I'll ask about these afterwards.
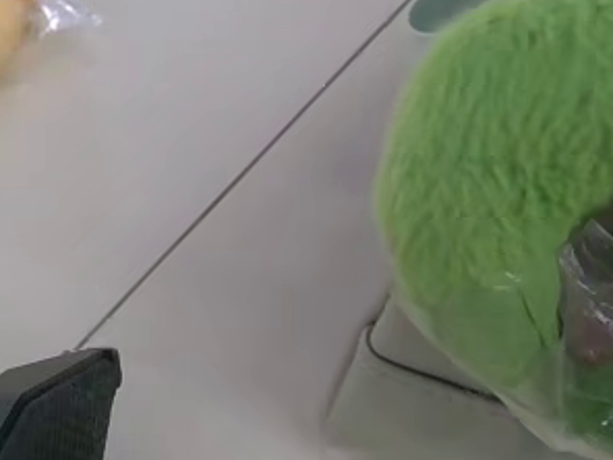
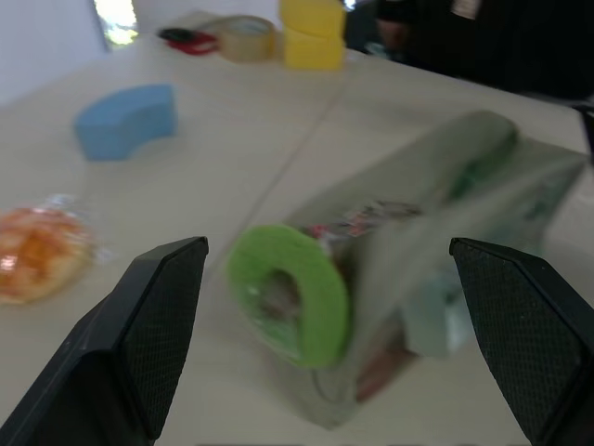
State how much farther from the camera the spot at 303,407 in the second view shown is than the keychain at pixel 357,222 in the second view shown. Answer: approximately 2.7 in
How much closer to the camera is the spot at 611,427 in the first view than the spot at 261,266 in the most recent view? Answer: 4.0 in
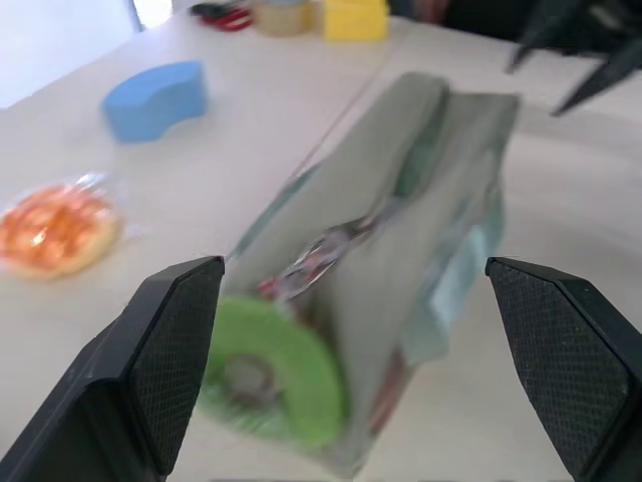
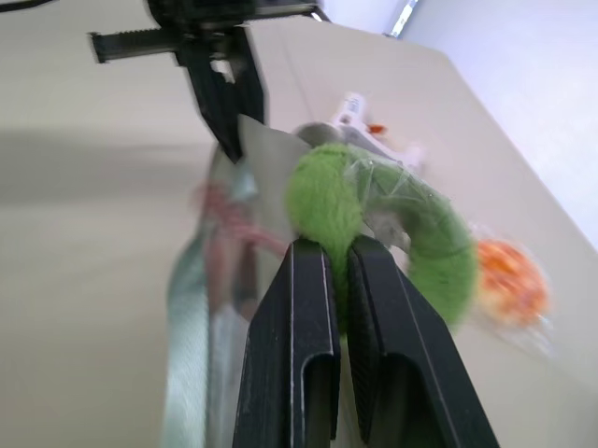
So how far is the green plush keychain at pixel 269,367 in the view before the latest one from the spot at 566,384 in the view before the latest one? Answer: approximately 4.1 in
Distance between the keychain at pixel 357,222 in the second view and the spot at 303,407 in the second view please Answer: approximately 6.0 in
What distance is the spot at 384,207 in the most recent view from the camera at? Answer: approximately 4.1 in
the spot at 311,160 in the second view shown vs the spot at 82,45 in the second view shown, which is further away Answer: the spot at 82,45 in the second view shown
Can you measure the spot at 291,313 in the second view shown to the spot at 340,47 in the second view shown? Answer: approximately 23.3 in
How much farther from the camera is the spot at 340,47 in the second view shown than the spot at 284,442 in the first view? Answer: 17.4 in
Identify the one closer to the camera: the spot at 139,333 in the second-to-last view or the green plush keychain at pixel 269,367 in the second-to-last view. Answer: the spot at 139,333 in the second-to-last view
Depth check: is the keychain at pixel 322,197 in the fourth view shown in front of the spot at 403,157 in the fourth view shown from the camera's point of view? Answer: yes
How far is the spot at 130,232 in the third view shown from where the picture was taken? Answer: approximately 14.4 in
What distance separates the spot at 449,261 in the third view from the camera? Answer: approximately 7.9 in
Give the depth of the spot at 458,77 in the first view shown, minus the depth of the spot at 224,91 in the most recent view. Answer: -3.6 in
